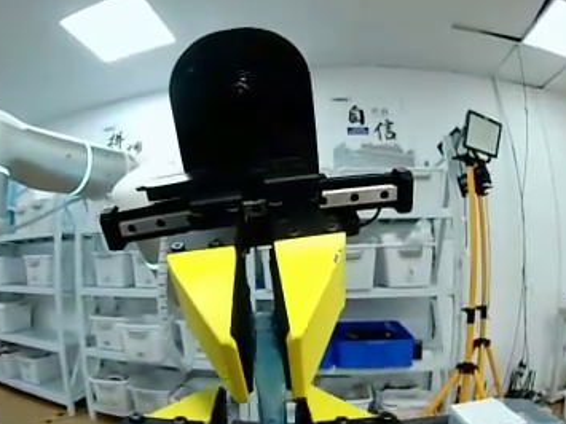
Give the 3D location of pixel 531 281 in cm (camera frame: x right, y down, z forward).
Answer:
(194.3, 44.1, 205.0)

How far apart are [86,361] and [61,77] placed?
2265 mm

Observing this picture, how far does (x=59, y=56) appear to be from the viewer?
1940mm

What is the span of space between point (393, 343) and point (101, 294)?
1.787m

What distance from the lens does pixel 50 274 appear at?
197.8 cm

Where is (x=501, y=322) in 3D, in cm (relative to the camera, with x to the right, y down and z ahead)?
(165.0, 74.7, 202.6)

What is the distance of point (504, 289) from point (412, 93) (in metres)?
1.640

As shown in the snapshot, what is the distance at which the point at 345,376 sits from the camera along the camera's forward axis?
1.966 meters

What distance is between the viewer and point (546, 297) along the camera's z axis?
6.592ft

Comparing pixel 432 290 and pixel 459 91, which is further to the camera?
pixel 459 91

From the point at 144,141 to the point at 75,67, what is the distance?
2.936ft

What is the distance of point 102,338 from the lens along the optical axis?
1871mm

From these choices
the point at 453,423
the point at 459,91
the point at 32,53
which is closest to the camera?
the point at 453,423

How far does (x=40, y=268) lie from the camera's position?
1.971 metres

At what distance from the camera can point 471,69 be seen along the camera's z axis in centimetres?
231.2

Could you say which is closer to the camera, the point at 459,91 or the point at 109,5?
the point at 109,5

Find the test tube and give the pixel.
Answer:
[270, 418]

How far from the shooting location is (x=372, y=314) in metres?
2.192
